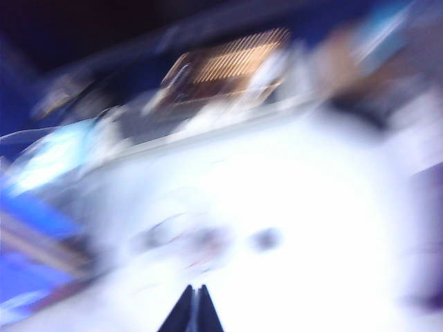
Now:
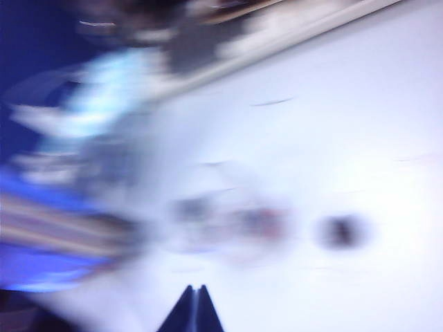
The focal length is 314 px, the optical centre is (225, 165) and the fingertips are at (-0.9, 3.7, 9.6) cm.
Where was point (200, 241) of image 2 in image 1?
[157, 261]
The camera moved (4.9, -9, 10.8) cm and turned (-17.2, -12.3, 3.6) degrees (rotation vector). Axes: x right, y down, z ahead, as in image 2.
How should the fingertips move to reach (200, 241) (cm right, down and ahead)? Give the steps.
Same point in image 1: (157, 261)
Lens distortion: small
Without the rotation = (157, 261) rotated by (17.2, 12.3, -3.6) degrees = (230, 164)
Disparity in y = 164 − 241 = -77 px
Pixels from centre = 164 − 165 = -1 px
Depth = (focal length × move down − pixels from centre × move ahead) ÷ disparity = (314 × (-9) − (-1) × 10.8) ÷ (-77) = (-2826 − (-10.8)) ÷ (-77) = -2815.2 ÷ (-77) = 36.6 cm
Right of the camera = (x − centre x) × depth ÷ focal length = (200 − 225) × 36.6 ÷ 314 = -2.9 cm
Down from the camera = (y − centre y) × depth ÷ focal length = (241 − 165) × 36.6 ÷ 314 = 8.9 cm
From the fingertips = (right, down, depth) − fingertips = (-2.9, 8.9, 36.6) − (-0.9, 3.7, 9.6) = (-2.0, 5.2, 27.0) cm
Between the fingers? no
